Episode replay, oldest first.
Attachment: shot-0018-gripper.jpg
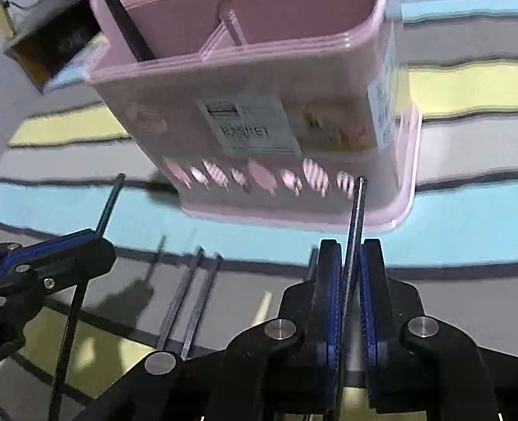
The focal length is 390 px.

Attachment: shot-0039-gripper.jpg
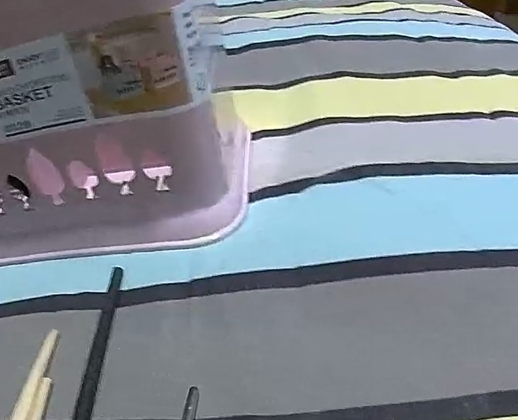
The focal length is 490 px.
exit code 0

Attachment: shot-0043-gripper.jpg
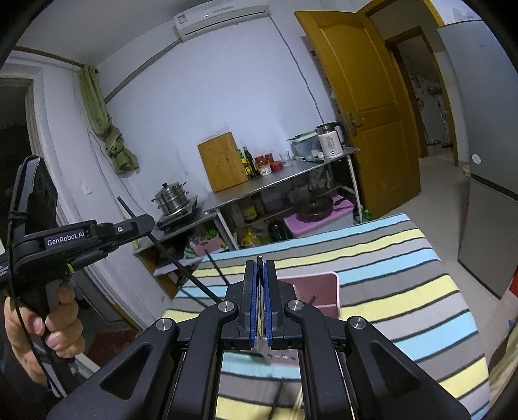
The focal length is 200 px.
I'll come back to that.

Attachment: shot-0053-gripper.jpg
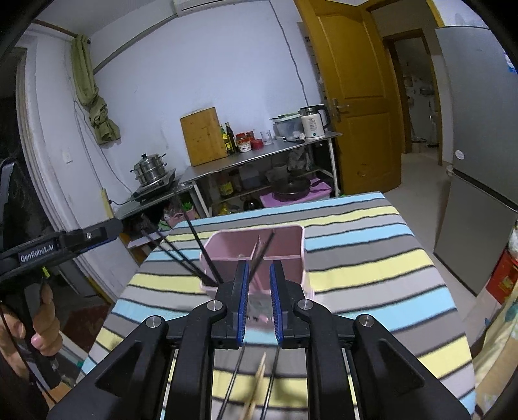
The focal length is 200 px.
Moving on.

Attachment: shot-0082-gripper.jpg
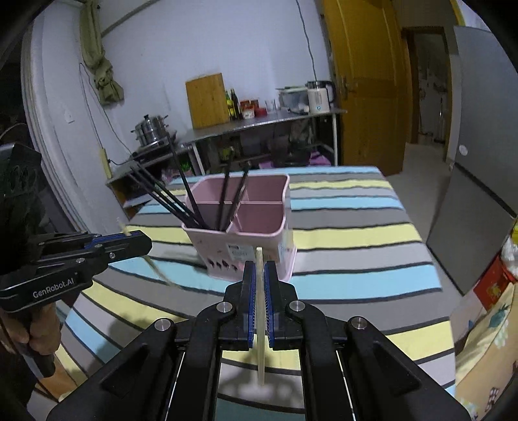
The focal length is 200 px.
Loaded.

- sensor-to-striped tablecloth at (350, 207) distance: 38.8 cm
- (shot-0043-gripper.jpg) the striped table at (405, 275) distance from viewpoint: 31.8 cm
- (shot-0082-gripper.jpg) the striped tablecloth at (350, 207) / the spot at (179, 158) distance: 120.4 cm
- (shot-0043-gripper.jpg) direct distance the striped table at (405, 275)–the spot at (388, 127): 156.9 cm
